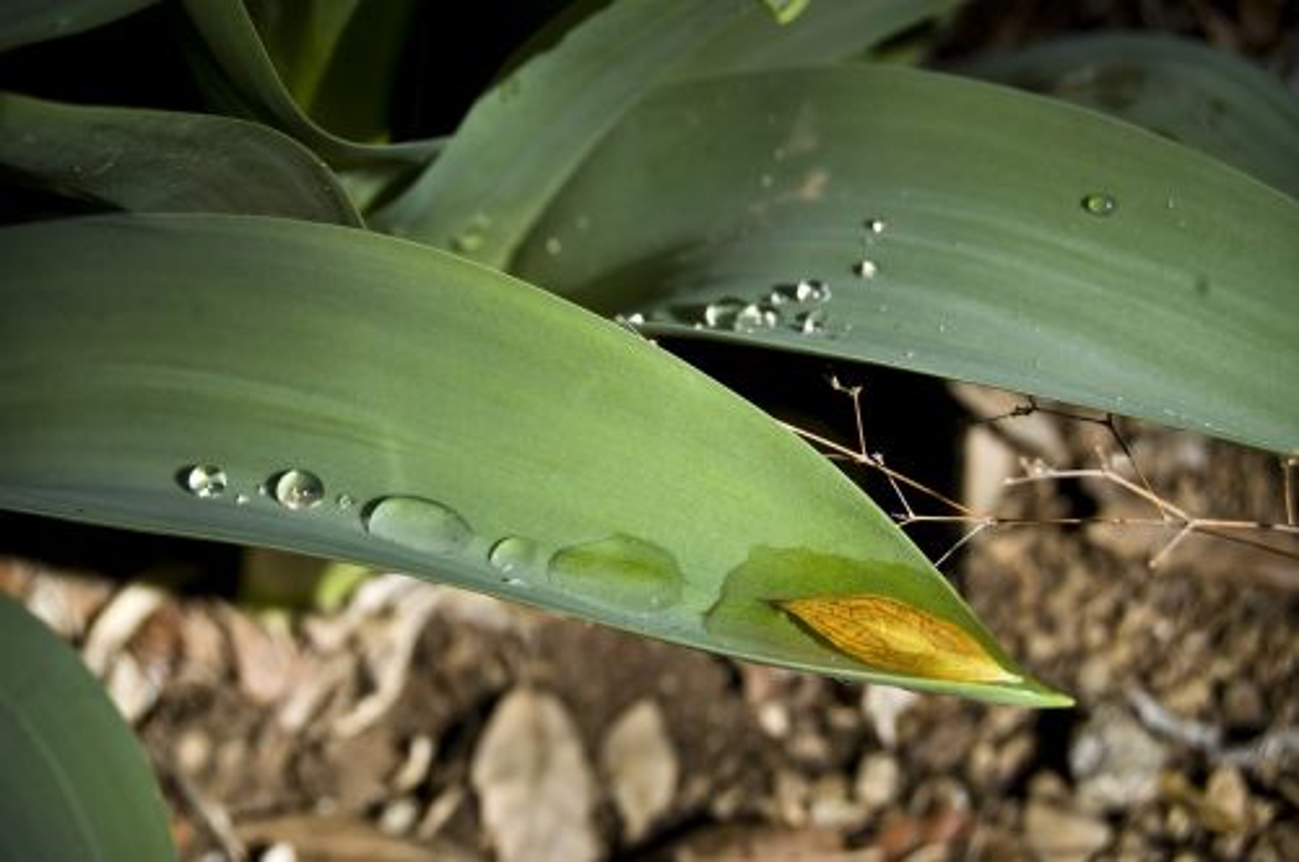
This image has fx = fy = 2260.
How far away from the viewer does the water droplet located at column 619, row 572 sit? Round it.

approx. 23 centimetres

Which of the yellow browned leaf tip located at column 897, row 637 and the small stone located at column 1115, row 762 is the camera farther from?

the small stone

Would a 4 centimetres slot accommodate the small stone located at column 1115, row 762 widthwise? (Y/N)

Y

